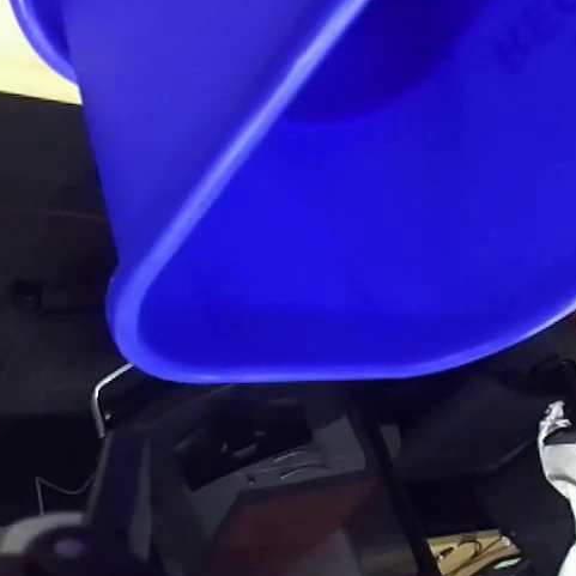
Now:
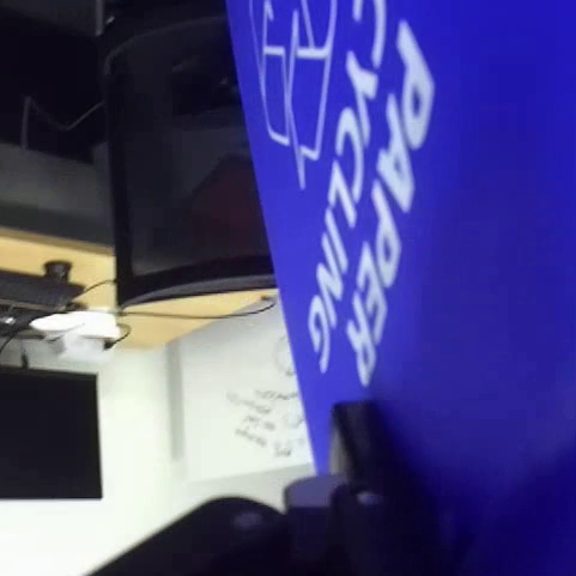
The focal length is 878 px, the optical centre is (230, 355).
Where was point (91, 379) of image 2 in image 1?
out of view
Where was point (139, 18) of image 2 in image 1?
[133, 416]
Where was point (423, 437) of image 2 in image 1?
on the gripper
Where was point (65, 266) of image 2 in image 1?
out of view
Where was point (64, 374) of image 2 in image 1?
out of view
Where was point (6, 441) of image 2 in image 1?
out of view
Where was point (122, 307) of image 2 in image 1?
out of view
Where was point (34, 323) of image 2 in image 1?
out of view
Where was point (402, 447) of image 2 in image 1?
on the gripper
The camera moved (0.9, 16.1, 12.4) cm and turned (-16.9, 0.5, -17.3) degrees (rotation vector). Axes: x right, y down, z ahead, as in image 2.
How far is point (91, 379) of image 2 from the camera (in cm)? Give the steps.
Match in image 1: out of view, so can't triangulate
Depth by eye: about 262.7 cm
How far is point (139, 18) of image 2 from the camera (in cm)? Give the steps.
Match in image 1: (133, 416)
Lens distortion: small
Without the rotation = (133, 416) rotated by (16.9, -0.5, 17.3) degrees = (148, 123)
Parallax in y = 123 - 18 = 105 px
Pixels from centre = 123 - 355 = -232 px
Depth = (focal length * move down - pixels from centre * move ahead) / parallax = (878 * 16.1 - (-232) * 12.4) / 105 = (14135.8 - (-2876.8)) / 105 = 17012.6 / 105 = 162.0 cm
